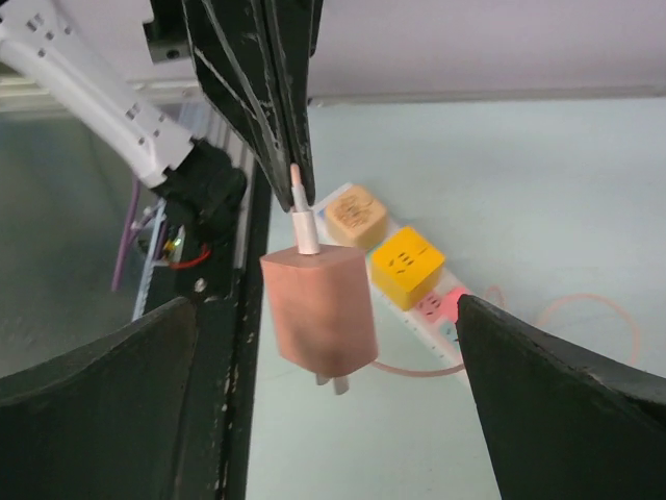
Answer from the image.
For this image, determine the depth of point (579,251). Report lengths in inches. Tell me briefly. About 22.7 inches from the camera.
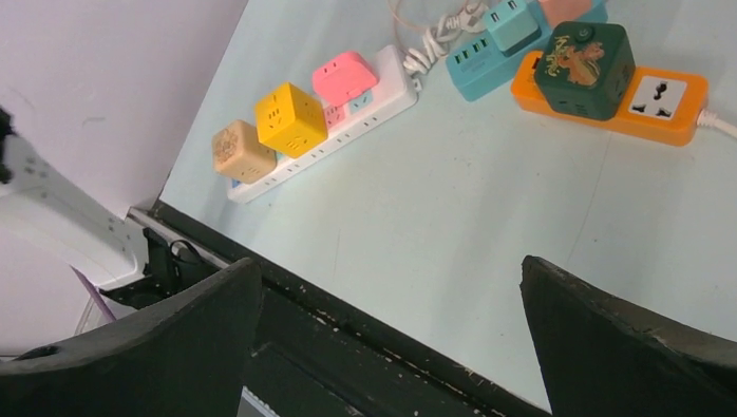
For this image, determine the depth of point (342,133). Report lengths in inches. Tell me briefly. About 21.9 inches from the camera.
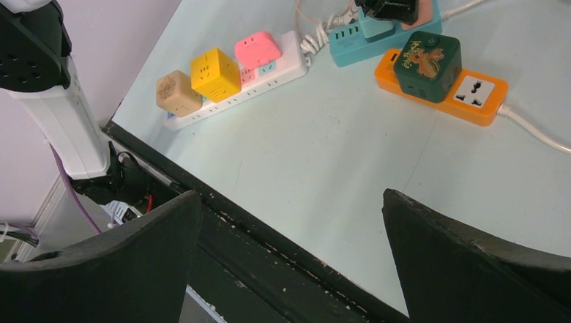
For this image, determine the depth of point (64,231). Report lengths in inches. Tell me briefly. About 28.2 inches from the camera.
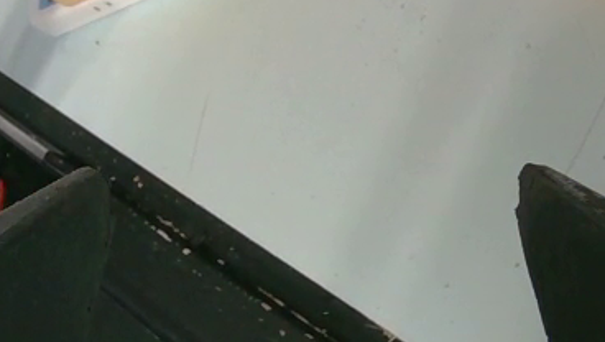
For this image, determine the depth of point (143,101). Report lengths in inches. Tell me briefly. About 22.3 inches from the camera.
